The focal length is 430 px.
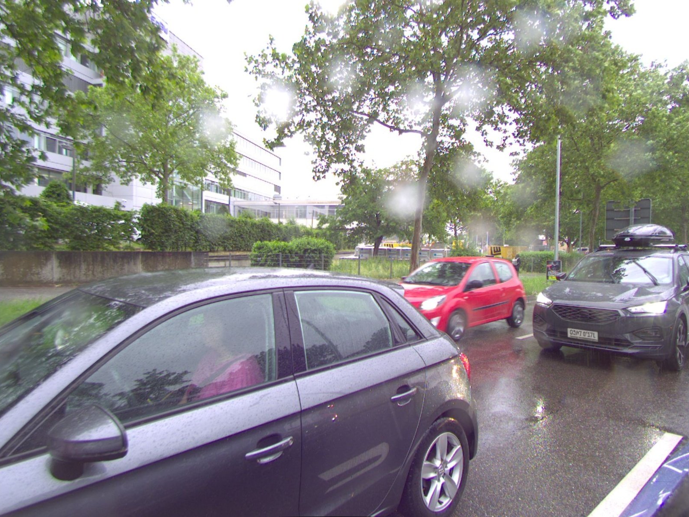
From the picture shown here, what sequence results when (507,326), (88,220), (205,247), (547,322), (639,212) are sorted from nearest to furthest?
1. (547,322)
2. (507,326)
3. (88,220)
4. (205,247)
5. (639,212)

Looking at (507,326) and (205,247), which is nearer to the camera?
(507,326)

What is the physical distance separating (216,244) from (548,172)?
18308mm

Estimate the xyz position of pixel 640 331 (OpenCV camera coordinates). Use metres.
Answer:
(3.82, 0.91, 5.63)

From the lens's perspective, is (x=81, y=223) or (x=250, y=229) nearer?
(x=81, y=223)

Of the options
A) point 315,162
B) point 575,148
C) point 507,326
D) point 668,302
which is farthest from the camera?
point 575,148

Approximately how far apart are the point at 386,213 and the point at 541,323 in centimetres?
2592

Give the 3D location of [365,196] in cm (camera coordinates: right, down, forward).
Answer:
(164, -468, 3347)

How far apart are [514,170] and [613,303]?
67.1 feet

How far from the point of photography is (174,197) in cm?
5924

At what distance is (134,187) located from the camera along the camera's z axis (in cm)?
5119

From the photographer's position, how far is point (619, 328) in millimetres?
5749

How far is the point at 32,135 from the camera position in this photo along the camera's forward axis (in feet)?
24.9

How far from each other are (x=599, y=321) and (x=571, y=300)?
42 centimetres

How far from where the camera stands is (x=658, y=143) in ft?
64.9

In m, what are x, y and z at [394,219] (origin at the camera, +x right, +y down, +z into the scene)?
(3.81, -2.88, 32.83)

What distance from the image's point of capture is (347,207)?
33193 mm

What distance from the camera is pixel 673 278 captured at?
22.8ft

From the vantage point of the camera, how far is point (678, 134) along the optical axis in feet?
64.0

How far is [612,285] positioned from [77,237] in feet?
54.4

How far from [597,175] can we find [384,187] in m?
14.4

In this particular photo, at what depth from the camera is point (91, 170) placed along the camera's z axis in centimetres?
2696

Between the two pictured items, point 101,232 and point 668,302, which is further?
point 101,232
